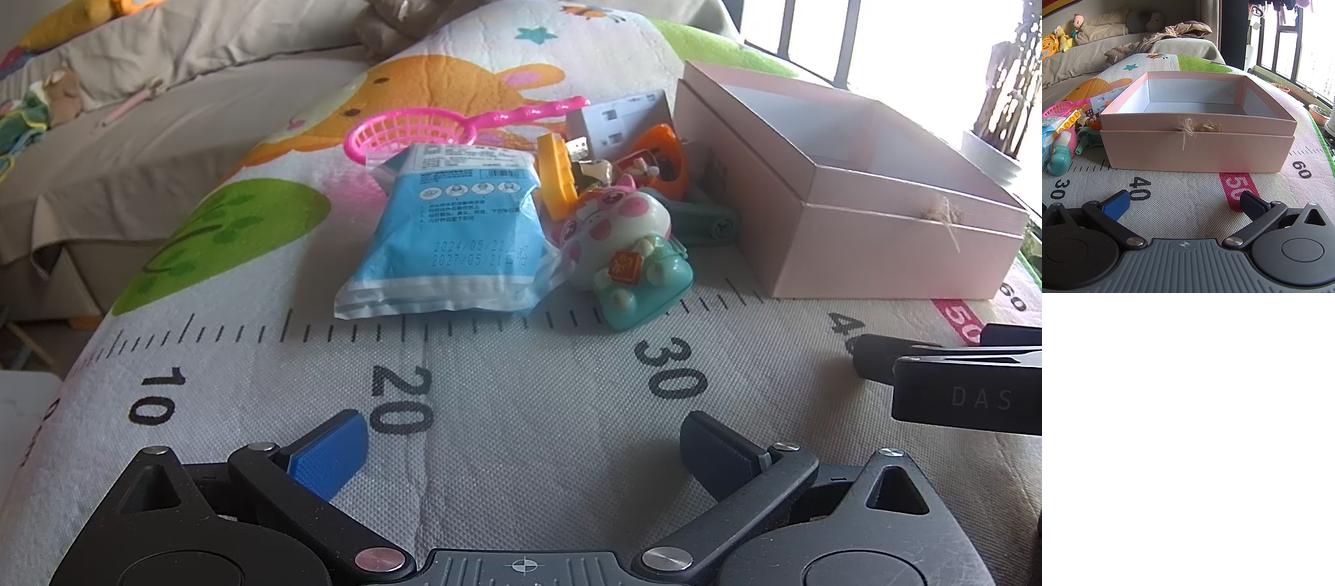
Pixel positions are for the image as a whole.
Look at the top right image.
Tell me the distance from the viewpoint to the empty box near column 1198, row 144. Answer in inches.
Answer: 6.2 in.
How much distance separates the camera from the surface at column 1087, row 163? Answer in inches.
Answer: 7.4 in.
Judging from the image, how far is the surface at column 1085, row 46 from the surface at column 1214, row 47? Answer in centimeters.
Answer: 110.0 cm.
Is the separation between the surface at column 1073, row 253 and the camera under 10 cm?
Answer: Yes.
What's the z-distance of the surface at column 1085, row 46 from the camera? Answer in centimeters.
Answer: 100.0 cm.
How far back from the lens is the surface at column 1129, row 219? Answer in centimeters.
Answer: 13.3 cm.
